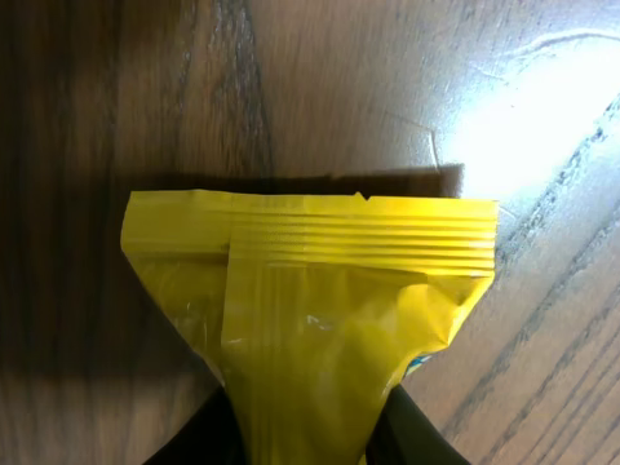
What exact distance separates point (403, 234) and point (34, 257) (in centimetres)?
7.7

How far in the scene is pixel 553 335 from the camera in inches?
3.66

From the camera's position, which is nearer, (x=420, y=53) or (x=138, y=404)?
(x=420, y=53)

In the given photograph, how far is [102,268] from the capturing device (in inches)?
3.49

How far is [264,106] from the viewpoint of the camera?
73 mm

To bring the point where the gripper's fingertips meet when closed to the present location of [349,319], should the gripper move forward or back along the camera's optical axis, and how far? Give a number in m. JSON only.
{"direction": "back", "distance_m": 0.025}

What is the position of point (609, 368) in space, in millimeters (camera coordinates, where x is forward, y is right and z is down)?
(97, 69, 32)

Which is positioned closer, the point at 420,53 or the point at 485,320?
the point at 420,53

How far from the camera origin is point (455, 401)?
0.10 meters

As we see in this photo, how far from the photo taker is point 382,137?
0.07 m

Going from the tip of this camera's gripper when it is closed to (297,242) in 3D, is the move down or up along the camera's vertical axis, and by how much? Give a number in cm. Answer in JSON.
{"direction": "up", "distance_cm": 3.2}

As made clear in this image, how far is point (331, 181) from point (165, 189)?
3.2 centimetres

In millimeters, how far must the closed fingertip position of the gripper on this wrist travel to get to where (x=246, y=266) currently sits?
37

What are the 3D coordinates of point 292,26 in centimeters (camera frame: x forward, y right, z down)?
(6.7, -0.3, -3.3)

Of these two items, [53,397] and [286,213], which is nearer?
[286,213]

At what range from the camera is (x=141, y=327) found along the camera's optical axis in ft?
0.31

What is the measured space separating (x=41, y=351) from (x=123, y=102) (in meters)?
0.07

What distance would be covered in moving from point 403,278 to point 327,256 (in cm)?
1.4

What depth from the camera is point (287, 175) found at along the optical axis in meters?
0.08

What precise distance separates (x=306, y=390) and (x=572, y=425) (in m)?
0.08

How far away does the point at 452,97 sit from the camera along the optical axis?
0.233 feet

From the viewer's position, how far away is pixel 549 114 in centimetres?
7.2

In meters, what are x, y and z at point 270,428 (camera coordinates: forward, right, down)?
(0.070, -0.007, 0.033)

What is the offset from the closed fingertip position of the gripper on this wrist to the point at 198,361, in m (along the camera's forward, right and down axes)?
(0.005, -0.025, -0.003)
